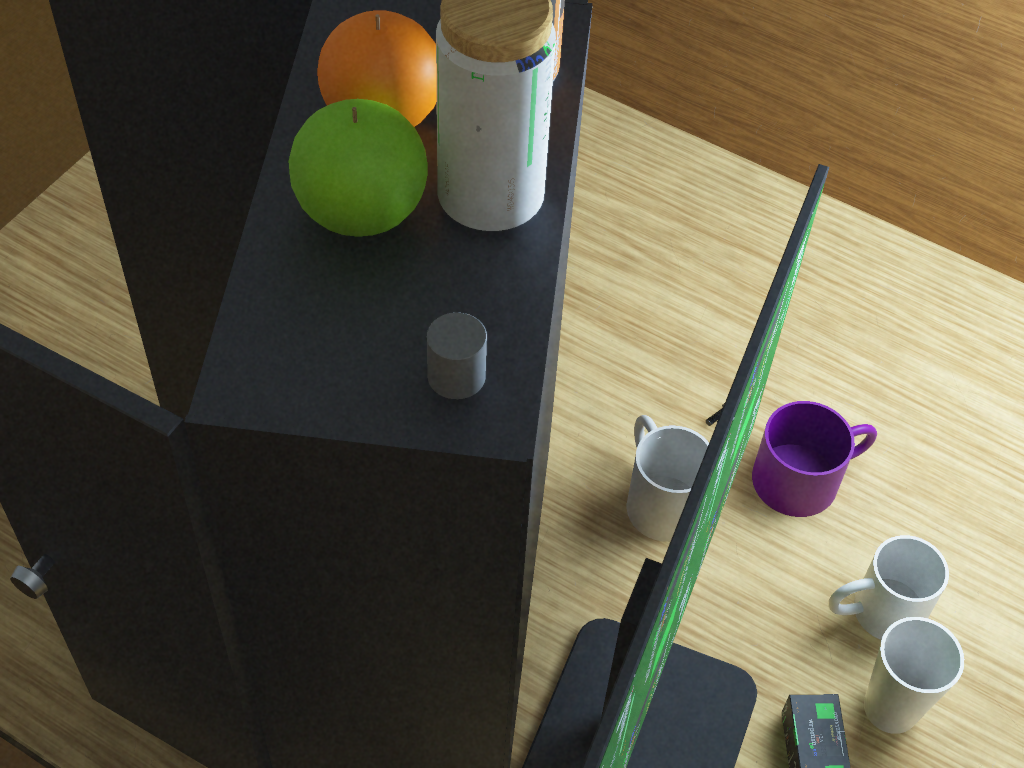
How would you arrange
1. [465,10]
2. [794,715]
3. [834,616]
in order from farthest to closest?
[834,616] > [794,715] > [465,10]

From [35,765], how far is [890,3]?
4.934 feet

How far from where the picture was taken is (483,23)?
791 millimetres

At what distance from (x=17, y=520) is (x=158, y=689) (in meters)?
0.206

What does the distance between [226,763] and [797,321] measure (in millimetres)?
754

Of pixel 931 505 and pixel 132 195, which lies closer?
pixel 132 195

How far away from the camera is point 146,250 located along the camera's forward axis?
4.137 feet

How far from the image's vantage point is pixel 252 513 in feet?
2.911

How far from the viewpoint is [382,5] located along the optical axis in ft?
3.360

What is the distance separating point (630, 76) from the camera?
1.743 m

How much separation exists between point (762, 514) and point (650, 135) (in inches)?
20.61

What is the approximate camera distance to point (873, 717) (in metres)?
1.316

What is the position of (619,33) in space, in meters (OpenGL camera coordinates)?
(0.123, 0.402, -1.705)

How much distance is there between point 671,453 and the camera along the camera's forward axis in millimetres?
1433

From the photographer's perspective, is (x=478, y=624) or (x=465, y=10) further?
(x=478, y=624)

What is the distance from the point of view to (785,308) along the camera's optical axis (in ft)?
3.728

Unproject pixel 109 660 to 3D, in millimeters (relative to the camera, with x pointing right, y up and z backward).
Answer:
(-323, -222, -1193)
